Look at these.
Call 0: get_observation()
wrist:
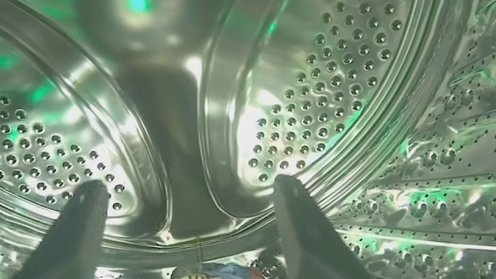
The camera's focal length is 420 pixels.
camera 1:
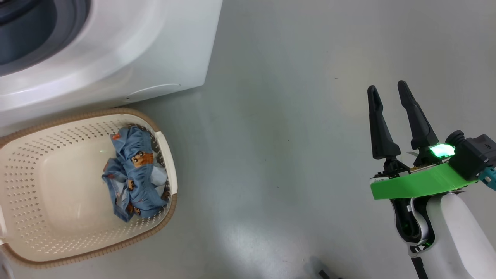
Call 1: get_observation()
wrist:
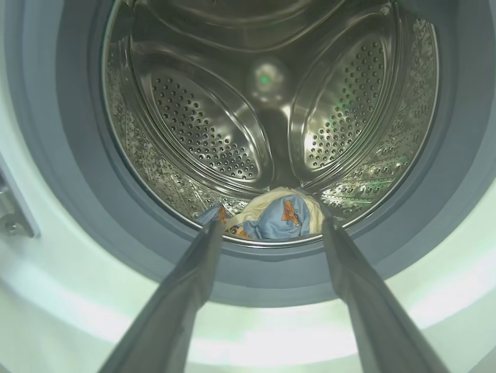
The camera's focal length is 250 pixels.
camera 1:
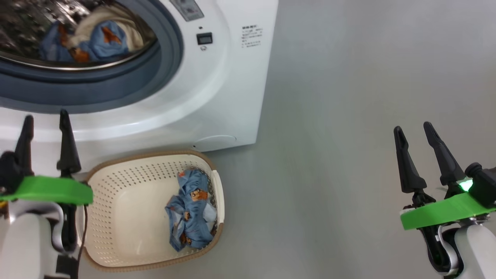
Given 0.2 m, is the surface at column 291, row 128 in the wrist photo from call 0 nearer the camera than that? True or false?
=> False
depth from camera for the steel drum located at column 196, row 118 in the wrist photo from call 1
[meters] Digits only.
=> 0.517
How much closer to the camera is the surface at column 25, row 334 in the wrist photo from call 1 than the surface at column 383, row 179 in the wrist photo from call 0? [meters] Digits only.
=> 0.143
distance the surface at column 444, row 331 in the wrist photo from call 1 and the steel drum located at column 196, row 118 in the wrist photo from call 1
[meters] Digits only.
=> 0.510
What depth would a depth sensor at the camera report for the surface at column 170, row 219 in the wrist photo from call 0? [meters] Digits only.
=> 0.396
